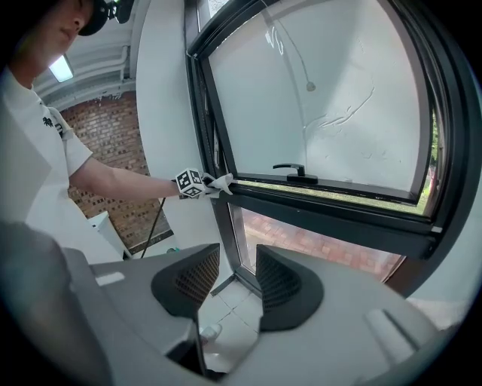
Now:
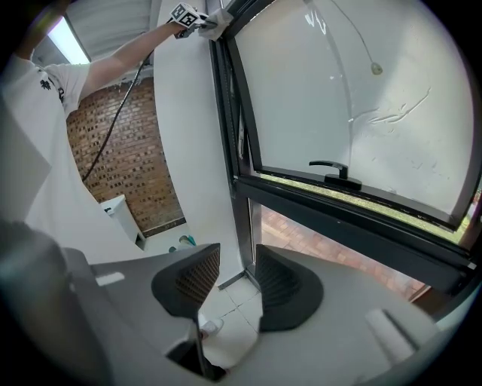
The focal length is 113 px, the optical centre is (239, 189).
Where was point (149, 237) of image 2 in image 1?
[135, 254]
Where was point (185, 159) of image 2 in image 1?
[168, 172]
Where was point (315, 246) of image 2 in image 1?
[300, 243]
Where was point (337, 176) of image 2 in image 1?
[296, 174]
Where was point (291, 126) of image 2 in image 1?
[257, 137]
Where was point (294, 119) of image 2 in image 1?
[258, 131]
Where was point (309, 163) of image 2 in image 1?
[273, 167]
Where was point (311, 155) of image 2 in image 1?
[273, 160]
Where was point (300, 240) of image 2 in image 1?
[284, 238]
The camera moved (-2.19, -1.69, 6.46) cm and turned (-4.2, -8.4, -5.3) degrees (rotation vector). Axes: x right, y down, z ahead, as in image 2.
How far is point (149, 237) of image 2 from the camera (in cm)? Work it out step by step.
Match in image 1: (135, 254)
Lens distortion: too large to triangulate
Depth ~ 139.4 cm
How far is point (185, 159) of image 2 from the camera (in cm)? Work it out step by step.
Match in image 1: (168, 172)
Lens distortion: too large to triangulate
Depth ~ 43.5 cm
